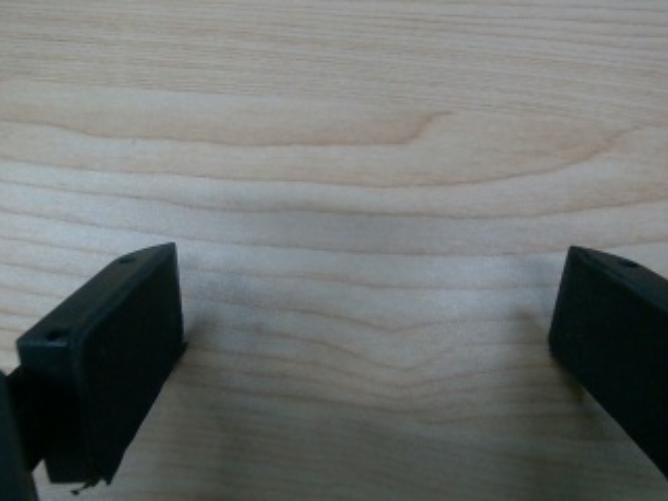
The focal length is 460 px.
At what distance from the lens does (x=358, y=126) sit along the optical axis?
12.9 cm

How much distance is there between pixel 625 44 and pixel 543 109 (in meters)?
0.043

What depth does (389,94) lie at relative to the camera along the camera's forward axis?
13.5 centimetres

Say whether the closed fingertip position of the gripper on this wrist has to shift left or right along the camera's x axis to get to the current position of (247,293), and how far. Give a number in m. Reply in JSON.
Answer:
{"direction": "left", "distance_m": 0.026}

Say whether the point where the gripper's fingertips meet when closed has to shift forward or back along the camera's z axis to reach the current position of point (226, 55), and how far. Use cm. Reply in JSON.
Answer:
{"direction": "forward", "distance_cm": 2.9}

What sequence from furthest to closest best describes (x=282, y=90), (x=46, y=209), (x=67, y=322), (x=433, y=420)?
1. (x=282, y=90)
2. (x=46, y=209)
3. (x=433, y=420)
4. (x=67, y=322)

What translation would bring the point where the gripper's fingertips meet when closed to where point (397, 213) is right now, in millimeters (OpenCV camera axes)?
(11, -16, 4)

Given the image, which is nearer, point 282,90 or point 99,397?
point 99,397

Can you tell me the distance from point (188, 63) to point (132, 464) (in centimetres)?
11.3

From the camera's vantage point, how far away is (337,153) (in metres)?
0.125

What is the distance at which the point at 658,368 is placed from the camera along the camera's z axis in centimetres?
6.7

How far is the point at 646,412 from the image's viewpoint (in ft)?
0.229

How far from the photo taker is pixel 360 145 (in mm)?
126

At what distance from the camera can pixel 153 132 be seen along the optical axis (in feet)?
0.417

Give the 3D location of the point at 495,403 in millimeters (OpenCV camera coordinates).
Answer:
(34, 32, 96)

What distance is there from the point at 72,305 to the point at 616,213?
0.407 ft

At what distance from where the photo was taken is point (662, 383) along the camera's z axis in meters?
0.067

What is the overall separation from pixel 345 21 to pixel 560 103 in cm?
7.2

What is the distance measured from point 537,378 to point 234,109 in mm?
105

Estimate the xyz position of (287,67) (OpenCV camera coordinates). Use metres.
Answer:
(-0.015, -0.057, 0.140)

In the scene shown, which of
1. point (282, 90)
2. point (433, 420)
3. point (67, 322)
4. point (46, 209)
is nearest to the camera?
point (67, 322)

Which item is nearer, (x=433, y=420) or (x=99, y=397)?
(x=99, y=397)

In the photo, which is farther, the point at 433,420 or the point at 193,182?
the point at 193,182

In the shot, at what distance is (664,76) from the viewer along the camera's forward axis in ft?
0.462

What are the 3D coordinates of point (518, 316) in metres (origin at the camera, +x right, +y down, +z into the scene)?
(0.042, 0.015, 0.105)

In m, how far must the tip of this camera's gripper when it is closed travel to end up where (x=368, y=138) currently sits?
0.041
